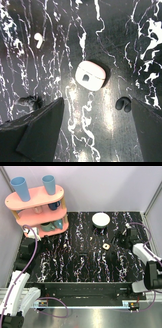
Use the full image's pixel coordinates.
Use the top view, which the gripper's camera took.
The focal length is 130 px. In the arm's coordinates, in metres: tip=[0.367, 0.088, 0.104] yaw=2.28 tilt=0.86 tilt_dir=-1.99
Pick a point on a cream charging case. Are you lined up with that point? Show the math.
Cream charging case: pixel (90, 75)
Going straight down, the gripper lands at: (120, 88)
Offset right in the picture ≈ -0.044 m
Offset up in the picture ≈ 0.022 m
Picture right, in the arm's axes = (cos(yaw), sin(yaw)) = (cos(2.28), sin(2.28)) = (-0.651, 0.759)
Picture up, in the arm's axes = (-sin(yaw), cos(yaw)) = (-0.759, -0.651)
Move = offset right × picture right + offset up × picture up = -0.044 × (-0.651, 0.759) + 0.022 × (-0.759, -0.651) = (0.012, -0.048) m
New position = tip + move = (0.367, 0.088) + (0.012, -0.048) = (0.379, 0.040) m
Length of the move = √(0.012² + (-0.048)²) = 0.049 m
Lined up (within 0.02 m)? 0.049 ≥ 0.02, so no
